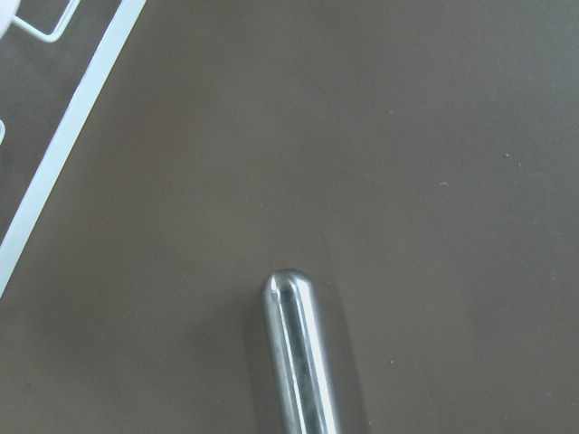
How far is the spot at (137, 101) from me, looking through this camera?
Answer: The depth is 202 mm.
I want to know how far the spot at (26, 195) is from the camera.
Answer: Depth: 196 mm.
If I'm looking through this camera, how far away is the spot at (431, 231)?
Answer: 191 mm from the camera.
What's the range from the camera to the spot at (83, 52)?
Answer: Estimated at 204 mm.
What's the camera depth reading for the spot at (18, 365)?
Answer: The spot at (18, 365) sits about 194 mm away.
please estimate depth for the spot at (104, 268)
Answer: That's 196 mm.
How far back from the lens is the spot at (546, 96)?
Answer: Close to 194 mm.
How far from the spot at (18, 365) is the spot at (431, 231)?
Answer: I get 200 mm.
